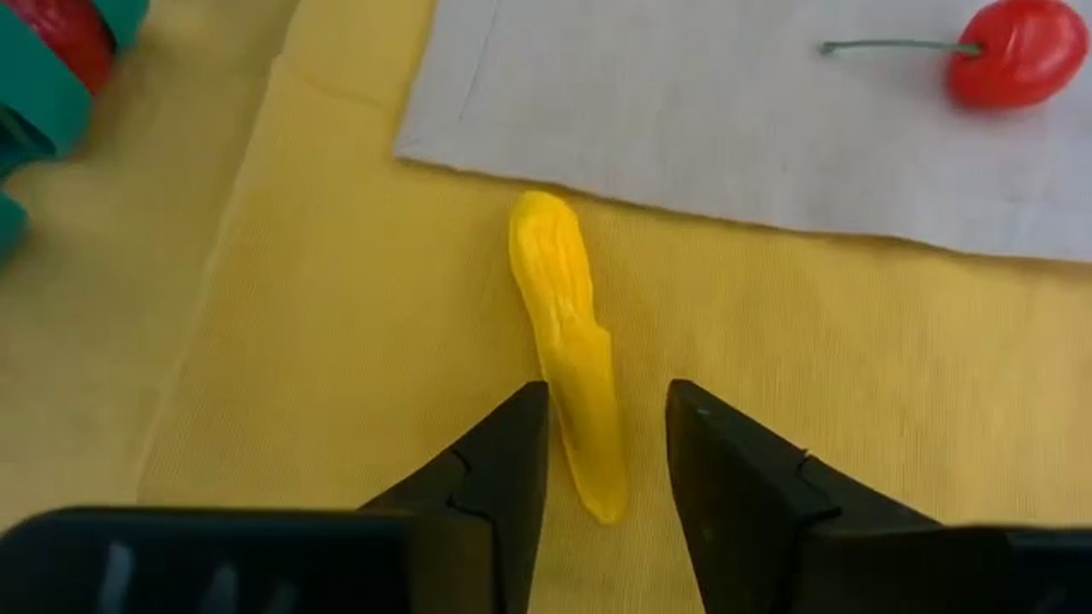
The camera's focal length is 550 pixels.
With col = 1 - int(2 * x / width), which index would the teal basket located at (43, 92) get, column 0 or column 1?
1. column 0
2. column 1
Answer: 2
Of two statements, 'the teal basket located at (43, 92) is left of the centre' and 'the teal basket located at (43, 92) is right of the centre', which is true, the first or the second?
1. the second
2. the first
Answer: 2
